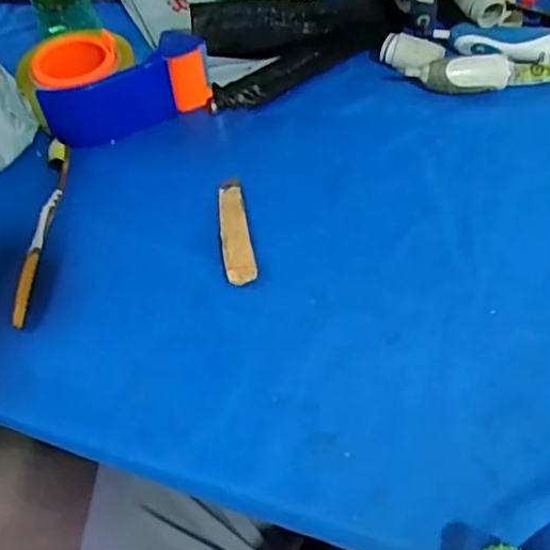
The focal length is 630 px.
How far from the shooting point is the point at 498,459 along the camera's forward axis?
0.379 metres

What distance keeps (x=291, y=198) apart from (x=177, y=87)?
0.149 metres

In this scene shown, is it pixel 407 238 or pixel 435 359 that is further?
pixel 407 238

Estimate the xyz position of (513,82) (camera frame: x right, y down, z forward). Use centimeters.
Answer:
(21.4, -17.3, 57.1)

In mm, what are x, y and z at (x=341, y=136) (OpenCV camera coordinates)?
(58, -121, 552)

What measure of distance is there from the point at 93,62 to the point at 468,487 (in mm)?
458

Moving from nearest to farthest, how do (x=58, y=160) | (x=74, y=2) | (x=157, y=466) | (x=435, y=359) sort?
(x=157, y=466)
(x=435, y=359)
(x=58, y=160)
(x=74, y=2)

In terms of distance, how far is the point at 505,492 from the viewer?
1.199 feet

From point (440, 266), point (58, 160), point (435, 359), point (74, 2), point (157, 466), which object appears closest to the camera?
point (157, 466)

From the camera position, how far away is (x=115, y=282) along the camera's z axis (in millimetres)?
466

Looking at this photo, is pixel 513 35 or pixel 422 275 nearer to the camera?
pixel 422 275

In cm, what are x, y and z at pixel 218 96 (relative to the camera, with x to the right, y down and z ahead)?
(-5.3, -16.7, 58.9)

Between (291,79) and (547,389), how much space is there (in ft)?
1.176

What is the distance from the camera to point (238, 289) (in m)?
0.459

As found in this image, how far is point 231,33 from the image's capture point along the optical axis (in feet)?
1.940

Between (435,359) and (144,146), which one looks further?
(144,146)

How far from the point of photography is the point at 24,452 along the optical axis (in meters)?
1.023

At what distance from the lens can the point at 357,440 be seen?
393mm

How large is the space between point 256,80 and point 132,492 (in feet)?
1.259

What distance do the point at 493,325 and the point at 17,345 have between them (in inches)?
13.11

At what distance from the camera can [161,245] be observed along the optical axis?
1.590ft

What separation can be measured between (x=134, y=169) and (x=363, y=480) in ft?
1.038

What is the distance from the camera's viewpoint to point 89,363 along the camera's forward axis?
0.426 metres
